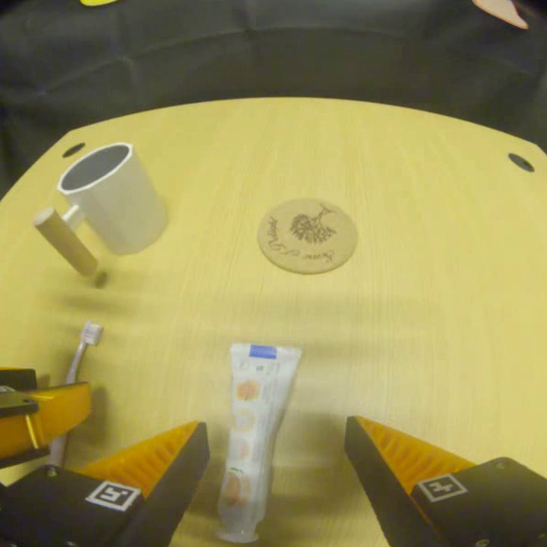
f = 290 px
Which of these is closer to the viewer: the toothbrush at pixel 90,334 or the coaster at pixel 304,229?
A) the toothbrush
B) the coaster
A
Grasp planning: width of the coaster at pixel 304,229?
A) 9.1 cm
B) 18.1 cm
A
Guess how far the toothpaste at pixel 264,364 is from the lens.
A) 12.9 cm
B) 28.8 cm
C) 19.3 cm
C
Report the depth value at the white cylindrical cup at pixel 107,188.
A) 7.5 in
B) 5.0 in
A
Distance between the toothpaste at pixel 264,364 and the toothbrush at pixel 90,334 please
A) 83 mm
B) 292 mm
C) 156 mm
C
